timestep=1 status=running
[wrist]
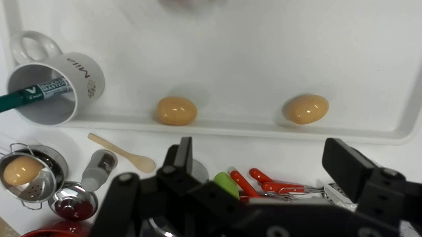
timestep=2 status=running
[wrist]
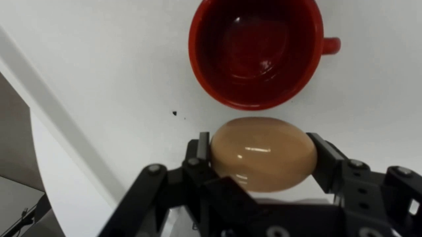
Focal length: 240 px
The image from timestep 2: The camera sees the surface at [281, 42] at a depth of 9 in.
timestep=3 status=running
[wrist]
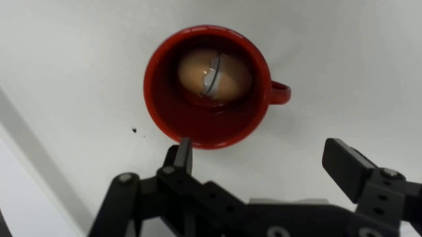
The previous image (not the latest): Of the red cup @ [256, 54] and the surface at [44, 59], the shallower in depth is the red cup @ [256, 54].
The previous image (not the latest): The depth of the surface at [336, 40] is 7 in.
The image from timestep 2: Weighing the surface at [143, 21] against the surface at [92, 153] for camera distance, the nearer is the surface at [143, 21].
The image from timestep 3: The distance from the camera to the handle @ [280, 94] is 8 in.
